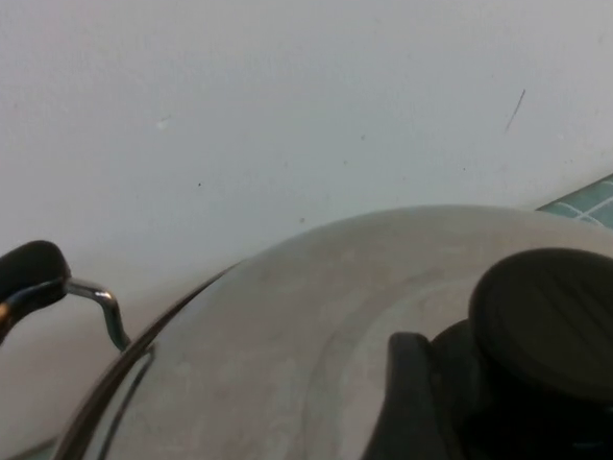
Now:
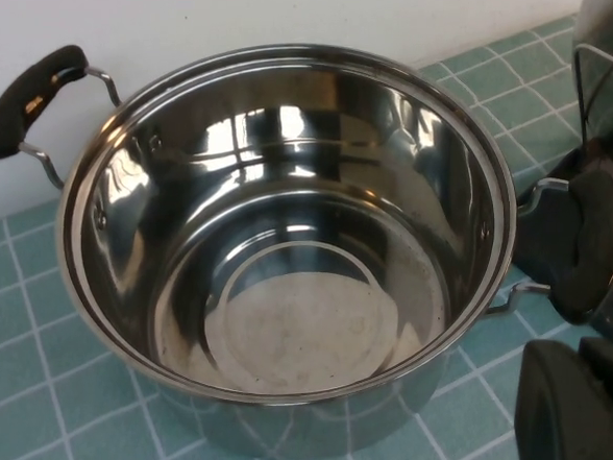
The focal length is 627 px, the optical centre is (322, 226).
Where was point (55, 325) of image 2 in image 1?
out of view
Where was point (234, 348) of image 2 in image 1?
out of view
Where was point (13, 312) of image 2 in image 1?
out of view
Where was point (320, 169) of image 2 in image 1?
hidden
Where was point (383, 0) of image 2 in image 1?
[449, 149]
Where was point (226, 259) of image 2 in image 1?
out of view
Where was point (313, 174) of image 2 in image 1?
hidden
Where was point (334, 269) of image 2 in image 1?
out of view
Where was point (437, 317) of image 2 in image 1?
out of view
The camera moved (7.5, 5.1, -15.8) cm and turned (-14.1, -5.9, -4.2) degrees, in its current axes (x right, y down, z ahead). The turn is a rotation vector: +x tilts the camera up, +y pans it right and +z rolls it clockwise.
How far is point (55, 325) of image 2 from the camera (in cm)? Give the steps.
Match in image 1: out of view, so can't triangulate
Estimated depth ≈ 44.6 cm
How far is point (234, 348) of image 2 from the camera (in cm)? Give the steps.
Match in image 1: out of view, so can't triangulate
Estimated depth ≈ 41.9 cm
